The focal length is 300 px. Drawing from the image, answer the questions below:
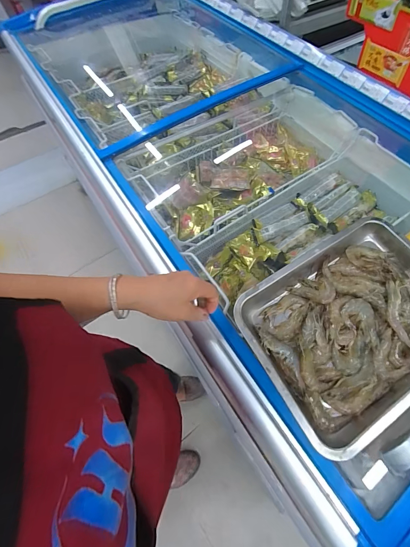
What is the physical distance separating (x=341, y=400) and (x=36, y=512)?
16.59 inches

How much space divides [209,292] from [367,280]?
32.3cm

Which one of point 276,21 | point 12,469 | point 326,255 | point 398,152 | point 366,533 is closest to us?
point 12,469

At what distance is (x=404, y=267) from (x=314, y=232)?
1.113 ft

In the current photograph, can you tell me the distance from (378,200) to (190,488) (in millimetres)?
1340

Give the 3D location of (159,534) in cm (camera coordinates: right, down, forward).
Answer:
(-14.6, 89.5, 124.7)

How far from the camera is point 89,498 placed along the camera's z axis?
26.4cm

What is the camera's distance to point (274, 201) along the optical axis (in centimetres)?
95.7

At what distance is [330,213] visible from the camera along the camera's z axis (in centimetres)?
87.3

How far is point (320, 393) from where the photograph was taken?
0.49 m

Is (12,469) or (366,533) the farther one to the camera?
(366,533)

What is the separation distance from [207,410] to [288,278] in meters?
0.93

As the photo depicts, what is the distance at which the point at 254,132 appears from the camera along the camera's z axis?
1125 millimetres

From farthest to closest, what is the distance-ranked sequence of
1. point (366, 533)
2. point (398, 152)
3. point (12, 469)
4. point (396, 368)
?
point (398, 152) > point (396, 368) > point (366, 533) > point (12, 469)

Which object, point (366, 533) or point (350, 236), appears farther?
point (350, 236)

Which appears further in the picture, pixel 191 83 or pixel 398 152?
pixel 191 83

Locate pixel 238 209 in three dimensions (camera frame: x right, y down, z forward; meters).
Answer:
(0.102, -0.192, 0.835)

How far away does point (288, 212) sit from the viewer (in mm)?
918

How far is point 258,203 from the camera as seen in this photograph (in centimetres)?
89.2

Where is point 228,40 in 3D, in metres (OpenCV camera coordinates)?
(0.110, -1.108, 1.239)

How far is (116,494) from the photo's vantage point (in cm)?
29.5

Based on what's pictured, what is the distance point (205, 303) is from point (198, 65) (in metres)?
1.36

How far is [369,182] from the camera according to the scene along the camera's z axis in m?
0.91
